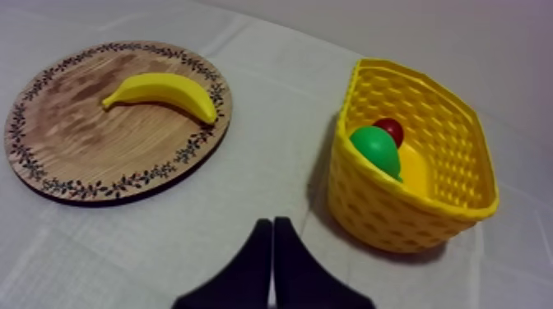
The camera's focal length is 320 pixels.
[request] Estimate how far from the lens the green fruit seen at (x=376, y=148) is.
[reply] 33.5 centimeters
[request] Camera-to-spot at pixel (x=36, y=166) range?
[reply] 26.3 centimeters
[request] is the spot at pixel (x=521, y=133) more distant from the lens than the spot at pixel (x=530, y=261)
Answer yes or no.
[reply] yes
